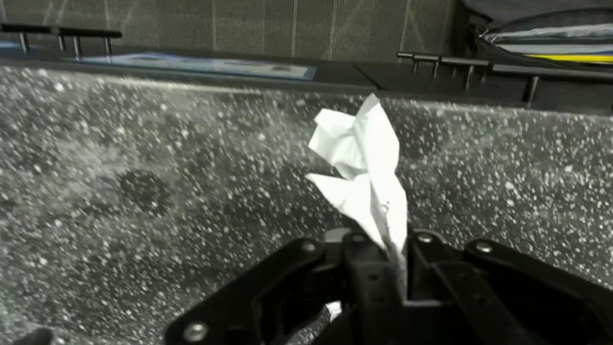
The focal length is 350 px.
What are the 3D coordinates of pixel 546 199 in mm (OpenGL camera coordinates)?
(153, -16, -225)

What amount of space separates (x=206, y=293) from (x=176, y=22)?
0.96m

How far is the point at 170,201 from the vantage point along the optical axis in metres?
0.24

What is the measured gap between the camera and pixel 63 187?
0.772 ft

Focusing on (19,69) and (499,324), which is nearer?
(499,324)

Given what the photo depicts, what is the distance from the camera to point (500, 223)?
0.23 meters

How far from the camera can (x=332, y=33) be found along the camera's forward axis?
3.251 feet

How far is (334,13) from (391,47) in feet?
0.61

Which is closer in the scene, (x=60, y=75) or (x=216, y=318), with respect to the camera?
(x=216, y=318)

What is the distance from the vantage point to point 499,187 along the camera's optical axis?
0.22 m

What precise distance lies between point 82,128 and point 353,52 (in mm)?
890

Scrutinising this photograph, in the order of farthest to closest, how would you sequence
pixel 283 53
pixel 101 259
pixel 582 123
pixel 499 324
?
pixel 283 53 → pixel 101 259 → pixel 582 123 → pixel 499 324

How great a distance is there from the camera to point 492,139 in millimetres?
212

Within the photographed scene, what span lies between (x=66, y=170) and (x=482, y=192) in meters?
0.27

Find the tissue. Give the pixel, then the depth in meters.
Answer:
[383,157], 0.140 meters

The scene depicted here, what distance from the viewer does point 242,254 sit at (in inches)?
9.78

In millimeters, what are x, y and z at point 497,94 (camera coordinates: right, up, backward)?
(181, 77, -336)

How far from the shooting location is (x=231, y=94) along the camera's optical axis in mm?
209
